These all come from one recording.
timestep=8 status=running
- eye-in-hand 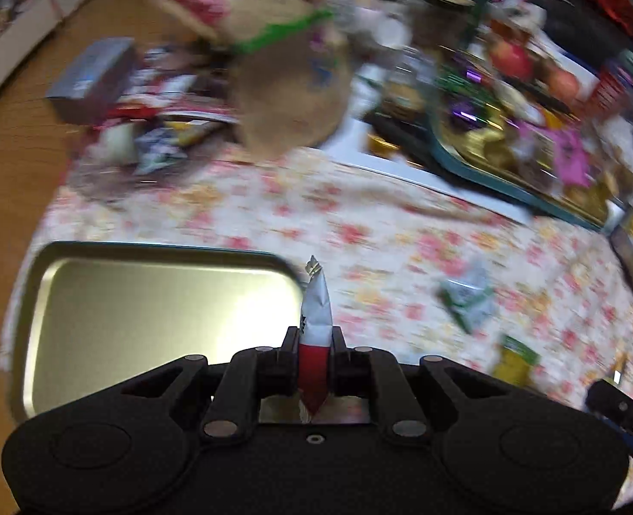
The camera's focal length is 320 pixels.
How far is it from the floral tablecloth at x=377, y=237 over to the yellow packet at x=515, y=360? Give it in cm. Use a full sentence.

From the floral tablecloth at x=377, y=237 to the yellow packet at x=515, y=360 it is 17.9 cm.

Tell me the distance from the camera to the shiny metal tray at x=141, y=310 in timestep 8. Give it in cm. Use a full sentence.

The distance between the camera and the shiny metal tray at x=141, y=310 in timestep 8 comes out to 26.1 cm.

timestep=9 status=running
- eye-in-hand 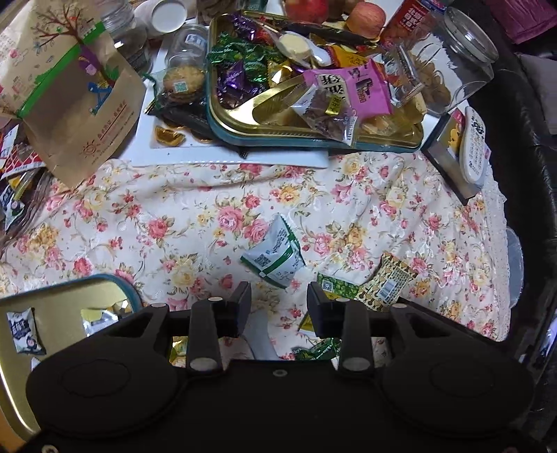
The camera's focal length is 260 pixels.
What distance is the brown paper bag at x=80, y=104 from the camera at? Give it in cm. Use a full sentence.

The z-distance from the camera to the brown paper bag at x=80, y=104 is 17.9 cm.

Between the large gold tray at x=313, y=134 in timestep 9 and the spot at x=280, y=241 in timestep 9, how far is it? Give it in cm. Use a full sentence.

The distance of the spot at x=280, y=241 in timestep 9 from the large gold tray at x=313, y=134 in timestep 9 is about 11.6 cm.

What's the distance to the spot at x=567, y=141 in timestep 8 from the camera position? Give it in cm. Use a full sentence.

The spot at x=567, y=141 in timestep 8 is at a depth of 26.4 cm.

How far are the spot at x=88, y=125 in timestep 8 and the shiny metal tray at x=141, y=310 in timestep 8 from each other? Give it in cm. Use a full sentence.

The actual distance between the spot at x=88, y=125 in timestep 8 and the shiny metal tray at x=141, y=310 in timestep 8 is close to 25.2 cm.

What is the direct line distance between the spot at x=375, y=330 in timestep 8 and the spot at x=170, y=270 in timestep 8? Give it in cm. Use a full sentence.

As the crow flies, the spot at x=375, y=330 in timestep 8 to the spot at x=170, y=270 in timestep 8 is 19.4 cm.

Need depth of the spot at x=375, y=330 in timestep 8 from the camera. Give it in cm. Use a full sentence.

The camera sees the spot at x=375, y=330 in timestep 8 at a depth of 26.9 cm.

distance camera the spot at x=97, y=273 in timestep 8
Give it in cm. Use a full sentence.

The distance between the lens and the spot at x=97, y=273 in timestep 8 is 26.8 cm.

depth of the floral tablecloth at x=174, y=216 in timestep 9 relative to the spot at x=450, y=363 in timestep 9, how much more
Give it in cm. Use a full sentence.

Measured from the camera, the floral tablecloth at x=174, y=216 in timestep 9 sits behind the spot at x=450, y=363 in timestep 9 by 20.6 cm.

